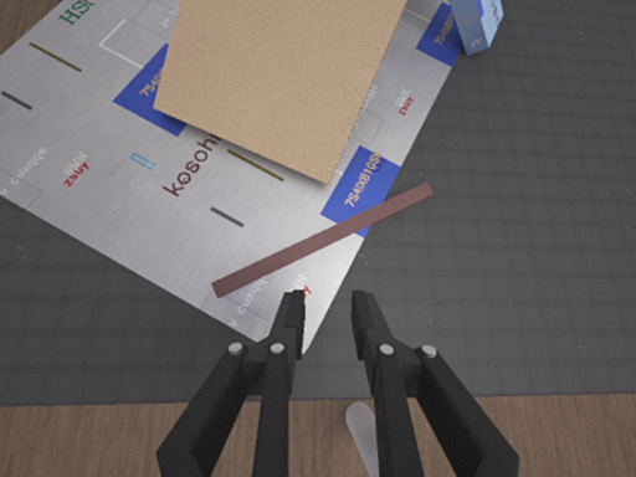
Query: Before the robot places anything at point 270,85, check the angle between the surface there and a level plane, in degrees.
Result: 28
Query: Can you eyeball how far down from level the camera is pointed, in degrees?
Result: 76
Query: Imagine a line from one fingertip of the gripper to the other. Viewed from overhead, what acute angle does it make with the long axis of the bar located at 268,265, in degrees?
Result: 27
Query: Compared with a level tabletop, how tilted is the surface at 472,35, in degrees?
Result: 90
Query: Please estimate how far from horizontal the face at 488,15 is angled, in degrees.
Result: 40
